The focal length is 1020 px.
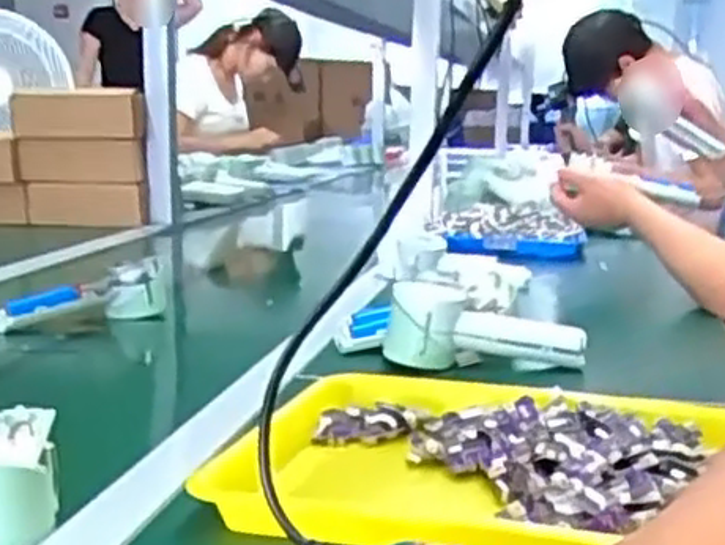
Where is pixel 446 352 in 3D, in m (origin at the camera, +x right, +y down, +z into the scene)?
(0.073, 0.069, 0.870)

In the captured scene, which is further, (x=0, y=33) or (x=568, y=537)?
(x=0, y=33)

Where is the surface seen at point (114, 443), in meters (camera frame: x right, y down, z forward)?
(-0.250, 0.175, 1.061)

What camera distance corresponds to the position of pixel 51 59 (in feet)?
8.13

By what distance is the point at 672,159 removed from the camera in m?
2.55

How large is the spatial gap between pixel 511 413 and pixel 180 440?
0.22 m

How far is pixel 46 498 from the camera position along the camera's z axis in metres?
0.55

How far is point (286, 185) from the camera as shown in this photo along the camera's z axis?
2.51 meters

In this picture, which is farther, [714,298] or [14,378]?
[714,298]

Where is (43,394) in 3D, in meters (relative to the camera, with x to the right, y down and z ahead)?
(-0.306, 0.119, 1.020)

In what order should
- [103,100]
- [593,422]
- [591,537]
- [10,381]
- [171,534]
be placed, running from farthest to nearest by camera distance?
[103,100], [10,381], [593,422], [171,534], [591,537]

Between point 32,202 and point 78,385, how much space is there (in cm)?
76.1

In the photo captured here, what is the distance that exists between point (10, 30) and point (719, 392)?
1802mm

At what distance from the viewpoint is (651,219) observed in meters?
1.21

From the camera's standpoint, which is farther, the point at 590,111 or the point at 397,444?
the point at 590,111

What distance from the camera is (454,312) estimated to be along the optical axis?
870mm

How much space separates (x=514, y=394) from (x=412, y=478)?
120 mm

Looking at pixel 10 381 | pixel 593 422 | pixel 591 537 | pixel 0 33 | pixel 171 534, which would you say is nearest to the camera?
pixel 591 537

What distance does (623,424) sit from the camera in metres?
0.65

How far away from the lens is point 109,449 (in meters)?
1.06

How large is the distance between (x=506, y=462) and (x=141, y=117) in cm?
124.7

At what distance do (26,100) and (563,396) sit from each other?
1.21 meters

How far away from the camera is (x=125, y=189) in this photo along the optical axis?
1.73 metres
